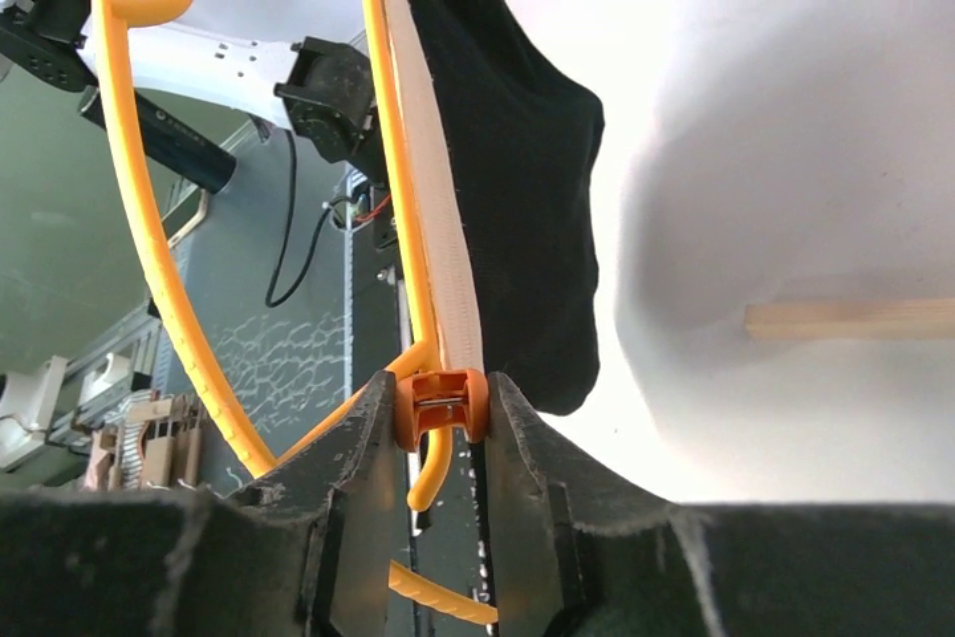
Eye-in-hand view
(1) How big is the gap between the gripper tips and the orange clip at (442, 402)?
Solution: Approx. 1.6 centimetres
(2) how far do I still have to push forward to be even with the waistband at (447, 292)
Solution: Approx. 3.0 centimetres
